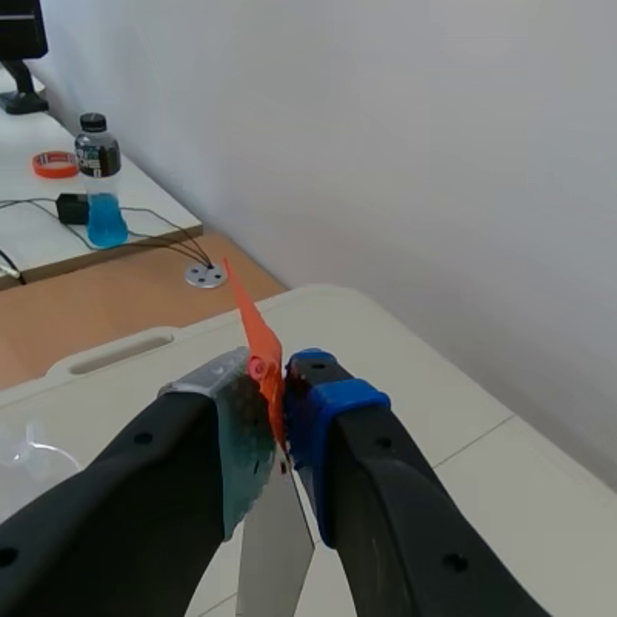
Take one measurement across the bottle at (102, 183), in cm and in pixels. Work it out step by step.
Real size ≈ 22.3 cm
Endpoints: (92, 112), (112, 246)
Size in the image = √((112 - 92)² + (246 - 112)²) = 135 px
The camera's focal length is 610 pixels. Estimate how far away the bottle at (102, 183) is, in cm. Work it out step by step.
Distance = focal length × real size / size in the image = 610 × 22.3 / 135 = 100.8 cm
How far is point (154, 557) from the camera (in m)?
0.085
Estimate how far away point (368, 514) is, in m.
0.081
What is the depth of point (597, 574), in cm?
45.1
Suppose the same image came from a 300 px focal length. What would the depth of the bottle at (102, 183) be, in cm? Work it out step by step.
Distance = focal length × real size / size in the image = 300 × 22.3 / 135 = 49.6 cm
